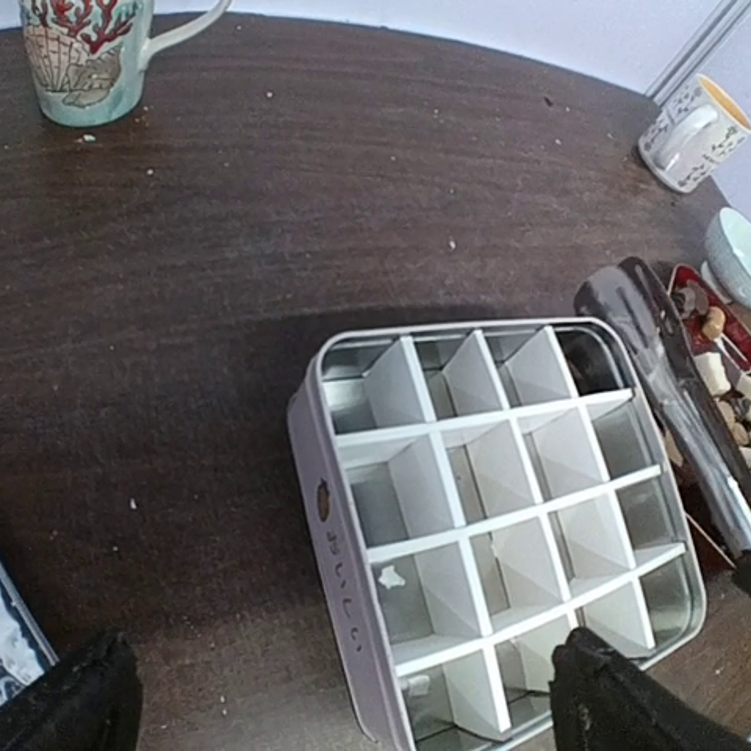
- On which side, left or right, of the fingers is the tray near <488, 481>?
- right
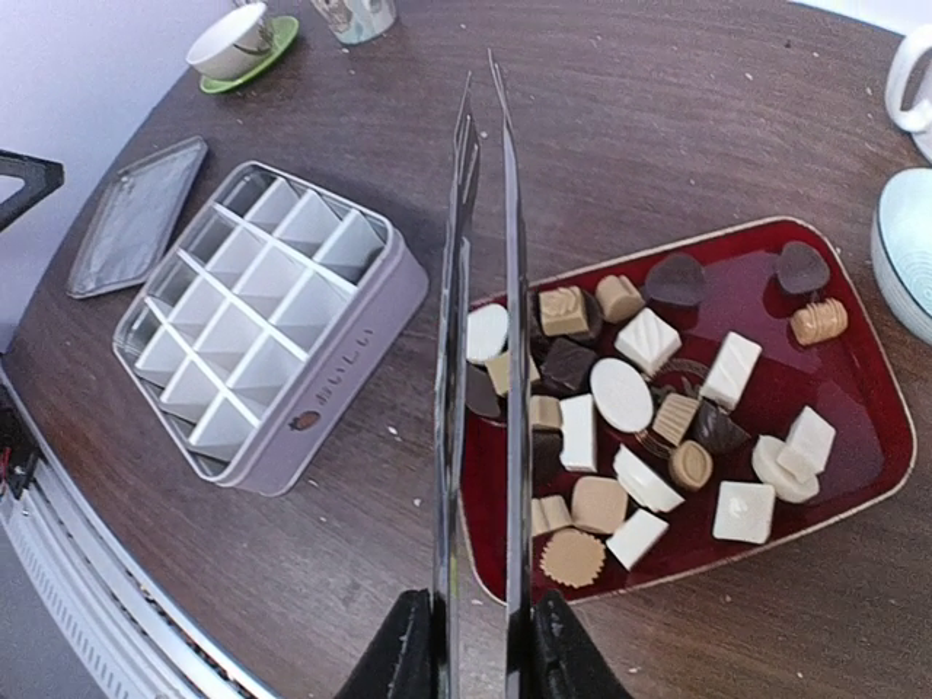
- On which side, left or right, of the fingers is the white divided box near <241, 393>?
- left
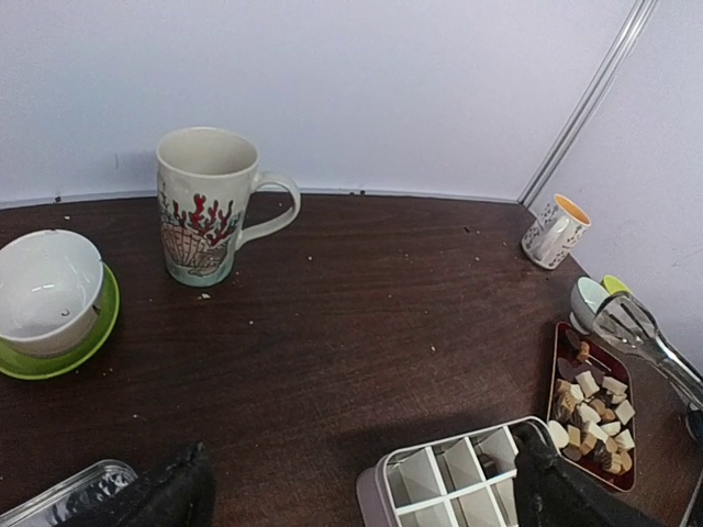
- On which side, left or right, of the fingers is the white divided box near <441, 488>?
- right
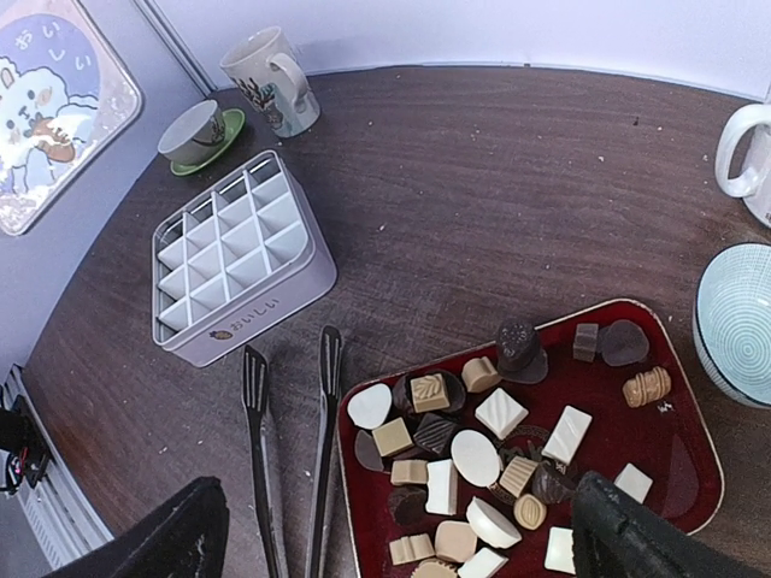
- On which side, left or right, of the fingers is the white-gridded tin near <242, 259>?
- left
